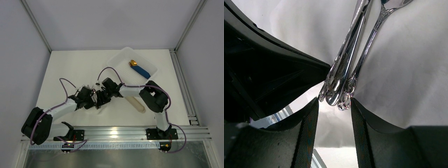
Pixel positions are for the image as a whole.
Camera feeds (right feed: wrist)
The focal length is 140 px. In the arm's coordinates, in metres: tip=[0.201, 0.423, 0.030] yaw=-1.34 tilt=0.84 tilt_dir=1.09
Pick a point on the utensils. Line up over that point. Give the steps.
Utensils: at (351, 52)
Going straight down, the gripper lands at: (336, 99)
Error right in the image ≈ 0.014 m
Error up in the image ≈ 0.052 m
Image right, in the arm's axes = (cos(yaw), sin(yaw)) = (cos(-1.34), sin(-1.34)) = (0.229, -0.973)
Image up, in the arm's axes = (-sin(yaw), cos(yaw)) = (0.973, 0.229)
Move = error right × image right + error up × image up = 0.014 × (0.229, -0.973) + 0.052 × (0.973, 0.229) = (0.054, -0.002) m
Goal = tip + move = (0.201, 0.423) + (0.054, -0.002) = (0.255, 0.421) m
Distance to move = √(0.054² + (-0.002)²) = 0.054 m
Lined up already (within 0.02 m)? 0.054 ≥ 0.02, so no
